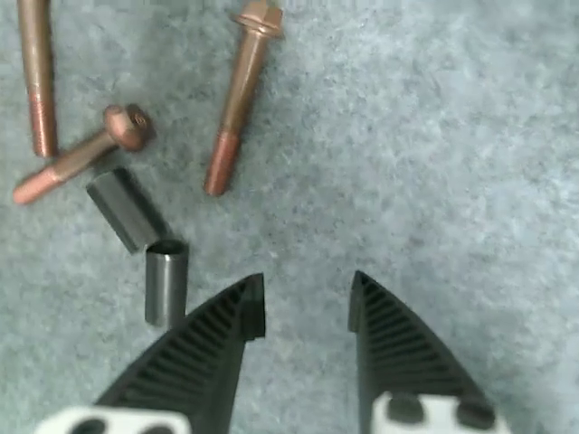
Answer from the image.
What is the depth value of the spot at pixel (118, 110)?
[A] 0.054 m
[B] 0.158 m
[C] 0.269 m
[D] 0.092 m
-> [B]
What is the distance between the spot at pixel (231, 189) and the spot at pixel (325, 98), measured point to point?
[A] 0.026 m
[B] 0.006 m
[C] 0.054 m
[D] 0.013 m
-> [C]
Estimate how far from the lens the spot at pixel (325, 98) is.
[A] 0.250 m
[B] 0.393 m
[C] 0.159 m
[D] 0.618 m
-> [C]
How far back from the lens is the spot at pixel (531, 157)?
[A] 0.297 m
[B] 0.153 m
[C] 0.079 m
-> [B]
